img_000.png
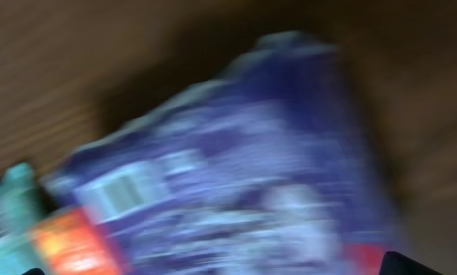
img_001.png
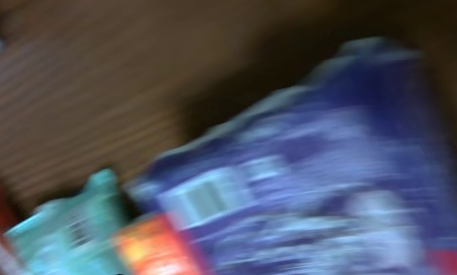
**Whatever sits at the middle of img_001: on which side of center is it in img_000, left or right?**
Left.

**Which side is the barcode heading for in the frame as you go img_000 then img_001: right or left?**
Right.

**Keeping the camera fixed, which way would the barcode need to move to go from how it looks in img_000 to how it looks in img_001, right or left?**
Right.

